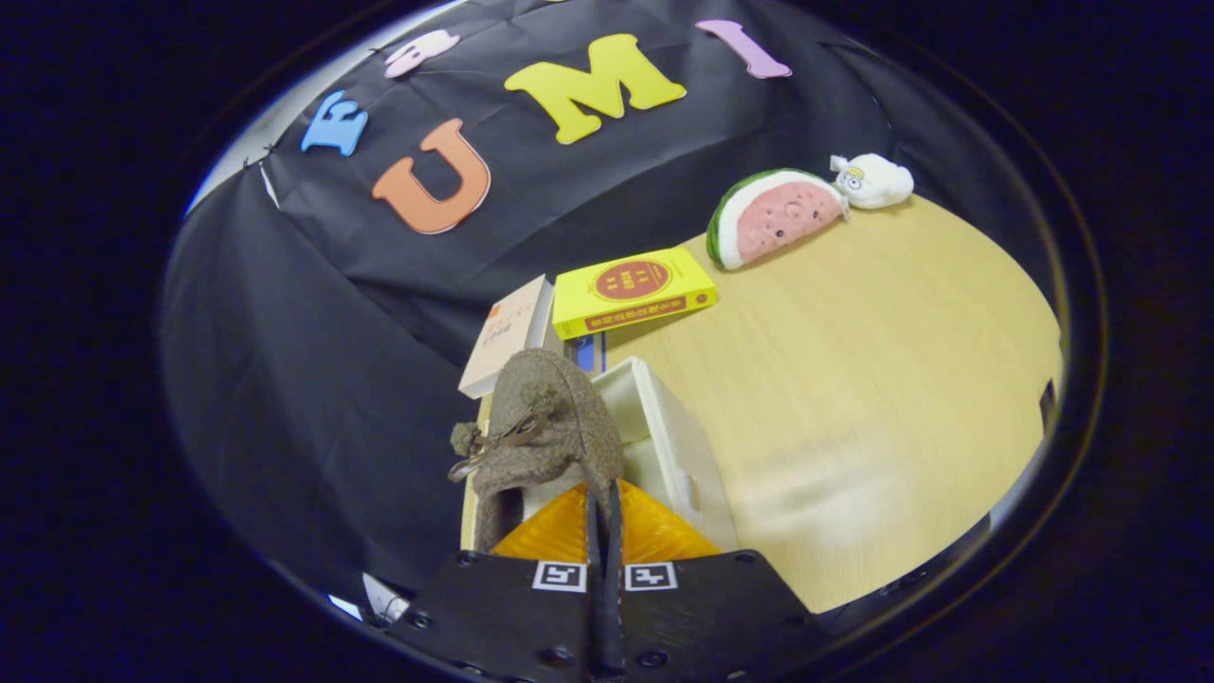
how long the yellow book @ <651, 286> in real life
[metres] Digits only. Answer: 0.269
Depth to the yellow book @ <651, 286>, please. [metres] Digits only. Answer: 0.494
